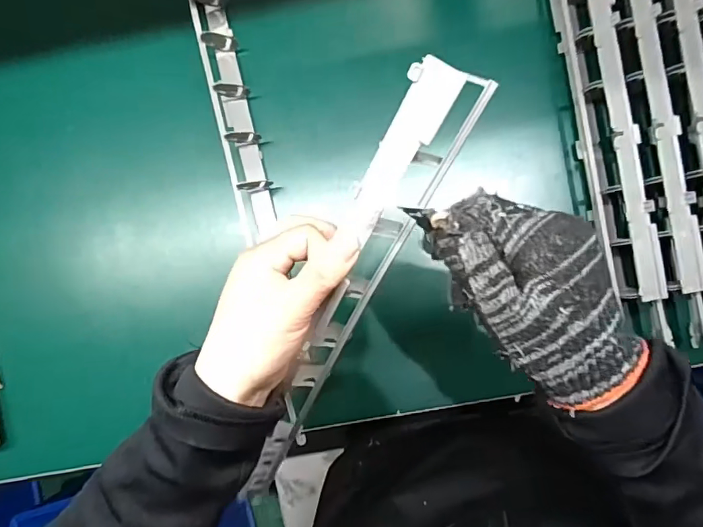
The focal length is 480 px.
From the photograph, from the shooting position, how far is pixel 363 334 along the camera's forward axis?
46.2 cm

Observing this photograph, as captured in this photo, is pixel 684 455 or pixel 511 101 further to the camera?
pixel 511 101

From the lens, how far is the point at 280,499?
0.652m

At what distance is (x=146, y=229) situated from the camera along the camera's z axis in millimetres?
492

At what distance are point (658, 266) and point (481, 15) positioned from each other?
29.3 cm

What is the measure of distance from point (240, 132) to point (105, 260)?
0.193 meters

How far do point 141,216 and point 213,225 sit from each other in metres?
0.080

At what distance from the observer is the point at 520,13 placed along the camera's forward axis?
1.557 ft

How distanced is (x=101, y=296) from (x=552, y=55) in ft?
1.655

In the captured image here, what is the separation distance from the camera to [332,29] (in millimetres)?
509

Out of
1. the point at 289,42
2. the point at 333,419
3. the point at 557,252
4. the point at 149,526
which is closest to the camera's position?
the point at 557,252

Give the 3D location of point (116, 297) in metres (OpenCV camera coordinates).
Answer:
(-0.238, 0.035, 0.491)

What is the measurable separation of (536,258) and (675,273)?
0.267 m

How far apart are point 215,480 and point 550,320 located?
0.676 ft

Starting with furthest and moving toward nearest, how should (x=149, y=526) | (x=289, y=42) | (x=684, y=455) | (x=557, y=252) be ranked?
(x=289, y=42), (x=149, y=526), (x=684, y=455), (x=557, y=252)

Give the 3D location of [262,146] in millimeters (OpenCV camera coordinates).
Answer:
(-88, -116, 481)

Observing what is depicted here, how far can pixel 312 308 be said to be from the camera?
0.265 metres

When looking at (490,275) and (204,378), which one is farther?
(204,378)

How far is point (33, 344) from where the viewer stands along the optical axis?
0.493 m

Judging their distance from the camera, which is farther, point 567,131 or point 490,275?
point 567,131

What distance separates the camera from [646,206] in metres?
0.407

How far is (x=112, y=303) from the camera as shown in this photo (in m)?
0.491

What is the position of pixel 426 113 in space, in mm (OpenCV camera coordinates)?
(36, -72, 231)
